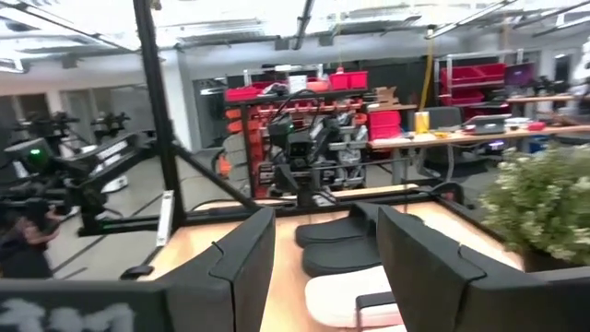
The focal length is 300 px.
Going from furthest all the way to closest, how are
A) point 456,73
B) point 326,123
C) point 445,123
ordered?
point 456,73
point 445,123
point 326,123

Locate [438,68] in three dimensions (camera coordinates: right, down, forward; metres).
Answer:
(2.152, -1.501, 4.481)

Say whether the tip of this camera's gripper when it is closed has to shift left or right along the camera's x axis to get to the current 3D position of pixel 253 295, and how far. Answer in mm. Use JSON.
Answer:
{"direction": "left", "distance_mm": 21}

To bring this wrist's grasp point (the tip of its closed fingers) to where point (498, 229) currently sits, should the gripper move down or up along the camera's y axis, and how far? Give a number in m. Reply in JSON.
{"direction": "down", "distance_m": 0.066}

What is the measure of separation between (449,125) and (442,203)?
7.471 ft

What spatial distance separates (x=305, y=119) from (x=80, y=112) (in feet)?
14.306

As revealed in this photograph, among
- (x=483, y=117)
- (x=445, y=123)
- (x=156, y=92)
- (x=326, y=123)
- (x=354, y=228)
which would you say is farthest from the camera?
(x=445, y=123)

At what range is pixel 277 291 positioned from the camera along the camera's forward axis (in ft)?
1.660

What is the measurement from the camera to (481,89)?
4314mm

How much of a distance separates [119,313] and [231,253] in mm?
34

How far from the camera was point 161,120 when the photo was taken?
73.8cm

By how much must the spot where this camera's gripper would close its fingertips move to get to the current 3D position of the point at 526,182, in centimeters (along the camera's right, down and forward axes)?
(29.3, 0.0, 27.9)

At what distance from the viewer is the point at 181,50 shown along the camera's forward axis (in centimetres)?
493.2

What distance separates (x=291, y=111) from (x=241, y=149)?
651mm

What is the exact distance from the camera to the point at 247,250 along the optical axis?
0.071 metres

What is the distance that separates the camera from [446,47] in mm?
4656

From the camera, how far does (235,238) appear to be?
0.077 metres

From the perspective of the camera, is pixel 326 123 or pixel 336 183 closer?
pixel 326 123

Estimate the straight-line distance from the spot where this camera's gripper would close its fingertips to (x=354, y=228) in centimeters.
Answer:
47.3

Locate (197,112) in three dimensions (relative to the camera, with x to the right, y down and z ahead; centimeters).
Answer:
(-167.9, -95.2, 507.2)

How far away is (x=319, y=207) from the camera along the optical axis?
83.5cm

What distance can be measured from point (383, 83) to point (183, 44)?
3315 millimetres

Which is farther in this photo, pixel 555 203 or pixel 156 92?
pixel 156 92

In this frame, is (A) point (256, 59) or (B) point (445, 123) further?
(A) point (256, 59)

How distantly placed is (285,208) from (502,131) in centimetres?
221.7

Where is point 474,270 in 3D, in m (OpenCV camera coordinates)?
(0.037, 0.021, 0.061)

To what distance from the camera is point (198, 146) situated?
16.836ft
